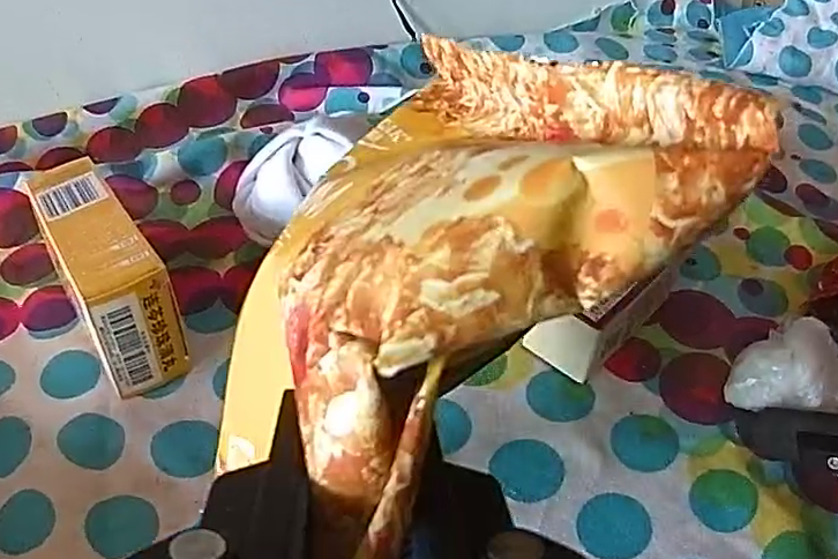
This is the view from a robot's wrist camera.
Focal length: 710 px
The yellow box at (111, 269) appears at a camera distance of 222 mm.
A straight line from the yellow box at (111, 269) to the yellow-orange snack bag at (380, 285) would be 155 mm long.
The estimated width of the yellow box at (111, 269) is 31 mm.
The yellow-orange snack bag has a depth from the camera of 91 mm.
